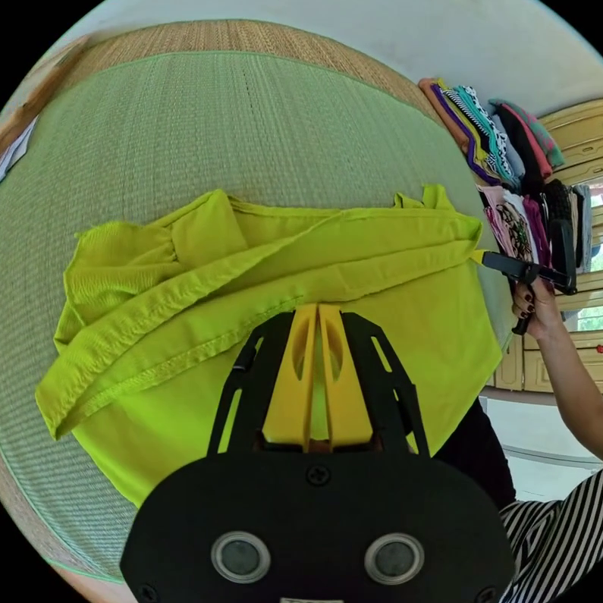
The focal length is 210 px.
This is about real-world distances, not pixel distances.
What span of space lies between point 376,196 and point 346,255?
0.127 m

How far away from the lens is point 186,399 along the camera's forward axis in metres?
0.148

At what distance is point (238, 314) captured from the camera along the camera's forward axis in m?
0.162

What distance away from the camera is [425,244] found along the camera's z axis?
291 mm

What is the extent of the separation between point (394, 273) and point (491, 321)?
39.8cm

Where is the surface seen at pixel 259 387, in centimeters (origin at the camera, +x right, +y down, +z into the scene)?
(-1.7, 3.2, 7.6)

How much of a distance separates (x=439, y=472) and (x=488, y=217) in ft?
2.723

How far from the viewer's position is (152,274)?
131 mm

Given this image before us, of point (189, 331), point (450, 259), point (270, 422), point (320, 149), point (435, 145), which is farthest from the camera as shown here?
point (435, 145)

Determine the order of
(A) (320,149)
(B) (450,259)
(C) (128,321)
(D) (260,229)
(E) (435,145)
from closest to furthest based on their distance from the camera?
(C) (128,321)
(D) (260,229)
(A) (320,149)
(B) (450,259)
(E) (435,145)

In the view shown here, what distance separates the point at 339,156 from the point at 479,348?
419 millimetres

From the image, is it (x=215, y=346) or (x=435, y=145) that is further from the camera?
(x=435, y=145)

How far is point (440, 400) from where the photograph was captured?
0.251 m

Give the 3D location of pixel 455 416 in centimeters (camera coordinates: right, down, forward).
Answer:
(25.2, 18.7, 25.8)

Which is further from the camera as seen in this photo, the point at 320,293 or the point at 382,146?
the point at 382,146

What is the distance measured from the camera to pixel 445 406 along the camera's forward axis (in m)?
0.253

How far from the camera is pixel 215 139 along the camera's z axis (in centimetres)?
19.4

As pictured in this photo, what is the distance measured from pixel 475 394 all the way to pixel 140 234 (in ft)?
1.747

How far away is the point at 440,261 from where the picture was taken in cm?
29.2

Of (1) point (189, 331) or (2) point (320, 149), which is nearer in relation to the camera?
(1) point (189, 331)

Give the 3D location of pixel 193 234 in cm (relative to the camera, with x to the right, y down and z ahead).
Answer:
(-9.0, -5.6, 16.0)

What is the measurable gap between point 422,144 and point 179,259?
58.1 centimetres

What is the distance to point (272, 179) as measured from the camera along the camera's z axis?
0.215 metres
